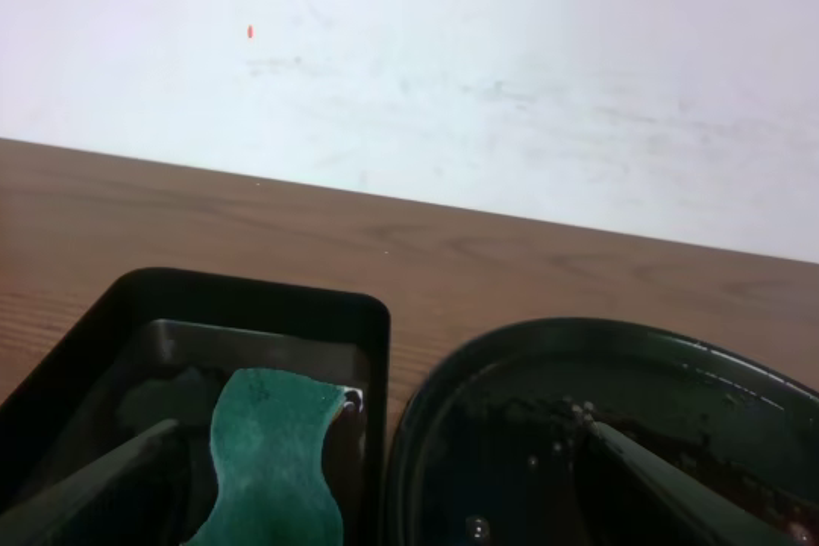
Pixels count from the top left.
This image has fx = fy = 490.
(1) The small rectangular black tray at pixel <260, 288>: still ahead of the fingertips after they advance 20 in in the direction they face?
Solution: No
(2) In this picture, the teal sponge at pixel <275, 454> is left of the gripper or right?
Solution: left
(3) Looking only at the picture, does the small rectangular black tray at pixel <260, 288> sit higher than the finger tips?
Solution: Yes
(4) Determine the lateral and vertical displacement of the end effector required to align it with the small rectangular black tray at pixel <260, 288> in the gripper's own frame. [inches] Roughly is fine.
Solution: 4 to the left / 4 down
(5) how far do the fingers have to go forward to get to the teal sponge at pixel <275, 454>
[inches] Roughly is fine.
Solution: 4
